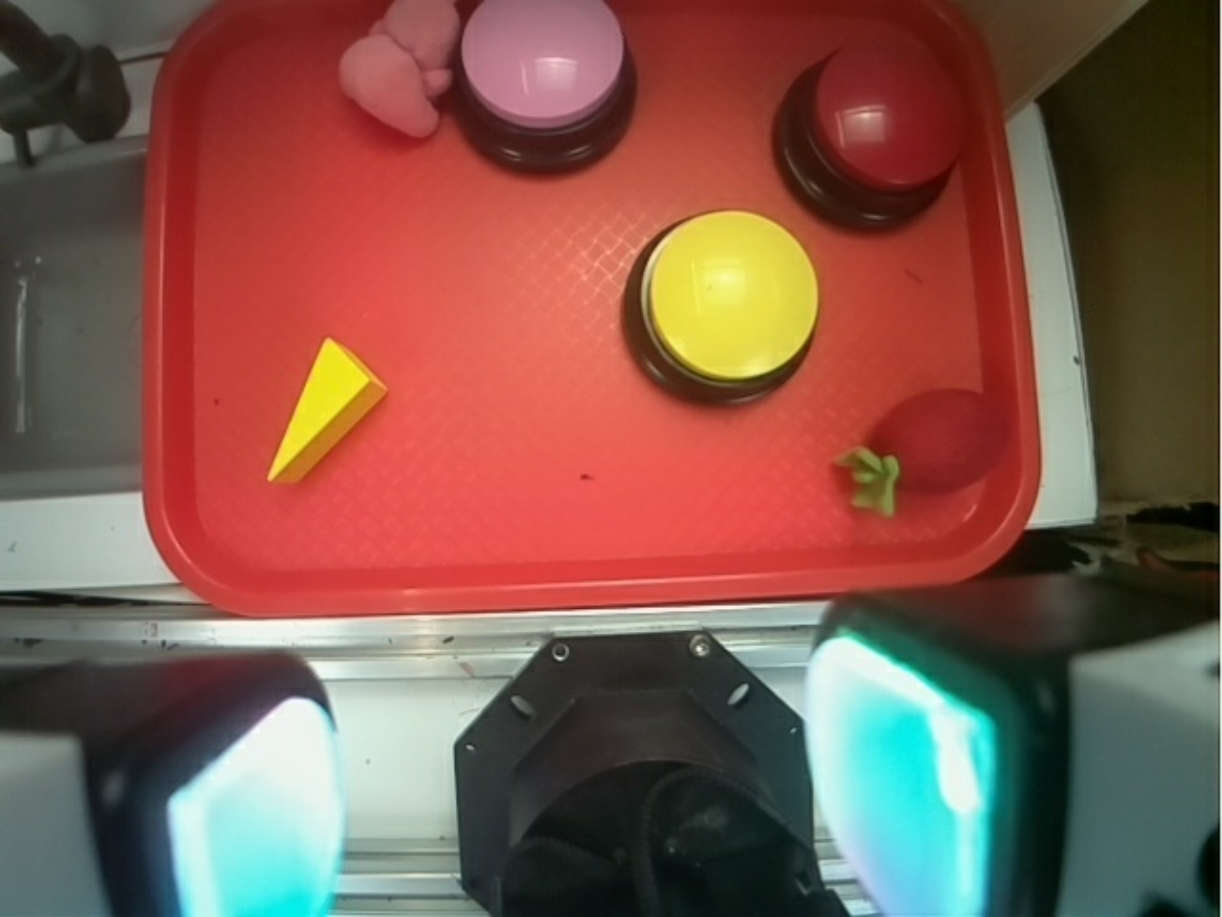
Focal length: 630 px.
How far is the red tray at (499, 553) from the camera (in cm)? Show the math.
Real size: about 41.1 cm
Edge pixels: (146, 308), (1026, 308)
Size in pixels = 1026 - 146 = 880 px
Depth = focal length * real size / size in pixels = 630 * 41.1 / 880 = 29.4 cm
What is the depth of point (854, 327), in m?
0.298
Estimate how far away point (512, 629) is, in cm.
28.5
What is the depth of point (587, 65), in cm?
27.4
